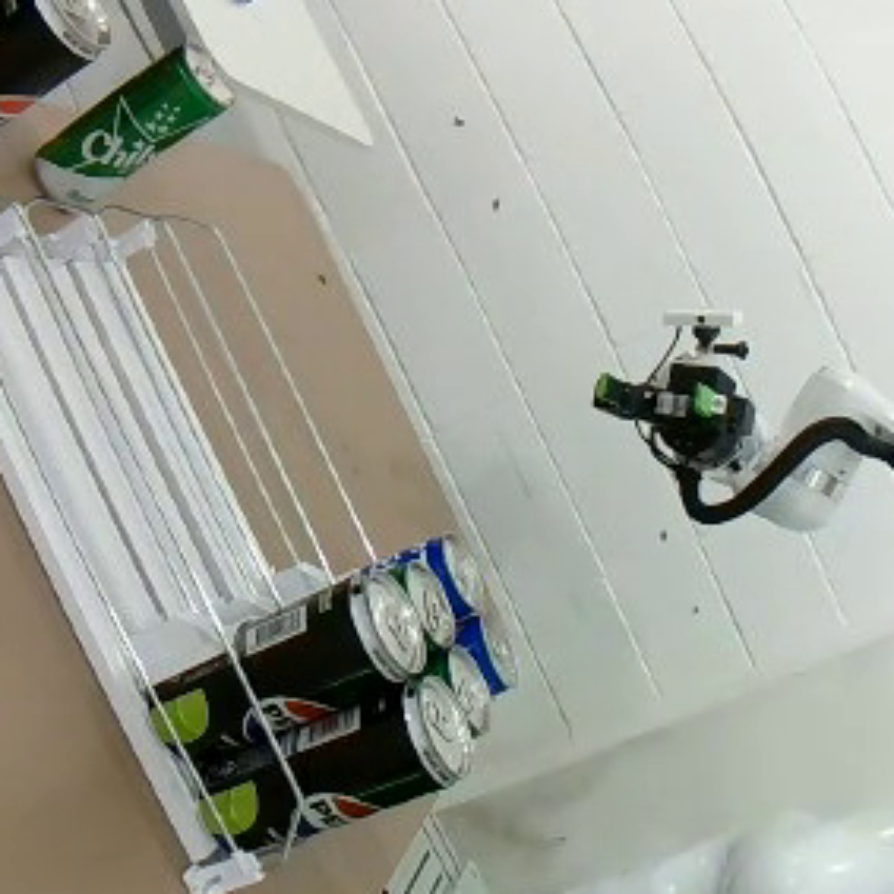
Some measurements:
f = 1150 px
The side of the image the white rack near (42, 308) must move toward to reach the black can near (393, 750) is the right.
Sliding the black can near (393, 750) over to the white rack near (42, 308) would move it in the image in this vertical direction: up.
